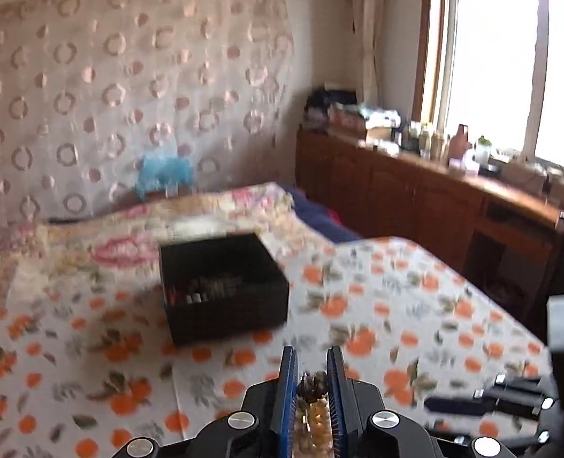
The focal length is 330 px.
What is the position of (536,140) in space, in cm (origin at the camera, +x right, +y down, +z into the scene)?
(131.3, -52.6, 131.3)

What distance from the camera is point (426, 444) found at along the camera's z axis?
0.185 feet

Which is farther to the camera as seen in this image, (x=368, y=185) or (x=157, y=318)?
(x=368, y=185)

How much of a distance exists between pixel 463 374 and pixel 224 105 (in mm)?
2145

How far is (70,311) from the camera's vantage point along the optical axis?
349 millimetres

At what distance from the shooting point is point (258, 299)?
324mm

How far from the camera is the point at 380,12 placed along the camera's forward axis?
190.2cm

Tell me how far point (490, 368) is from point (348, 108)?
183.9 cm

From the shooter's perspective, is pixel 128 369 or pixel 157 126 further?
pixel 157 126

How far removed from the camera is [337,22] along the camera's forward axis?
7.148ft

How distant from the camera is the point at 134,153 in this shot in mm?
1961

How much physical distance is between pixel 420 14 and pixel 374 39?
39.8 centimetres

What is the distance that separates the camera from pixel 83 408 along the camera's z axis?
22.8 centimetres

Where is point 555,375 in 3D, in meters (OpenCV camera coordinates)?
(0.143, 0.072, 0.115)

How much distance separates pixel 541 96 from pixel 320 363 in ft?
5.928

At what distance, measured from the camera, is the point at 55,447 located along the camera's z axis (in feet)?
0.606

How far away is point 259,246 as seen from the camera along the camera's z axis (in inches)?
16.56

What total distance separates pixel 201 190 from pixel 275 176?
56.6 cm

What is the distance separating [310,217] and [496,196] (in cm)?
80.6

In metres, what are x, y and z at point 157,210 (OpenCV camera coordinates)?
(-0.566, -0.098, 1.421)

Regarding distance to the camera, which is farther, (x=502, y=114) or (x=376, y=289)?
(x=502, y=114)

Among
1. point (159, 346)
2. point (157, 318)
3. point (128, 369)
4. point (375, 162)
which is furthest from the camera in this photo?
point (375, 162)

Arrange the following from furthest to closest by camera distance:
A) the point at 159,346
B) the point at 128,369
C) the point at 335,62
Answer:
the point at 335,62
the point at 159,346
the point at 128,369
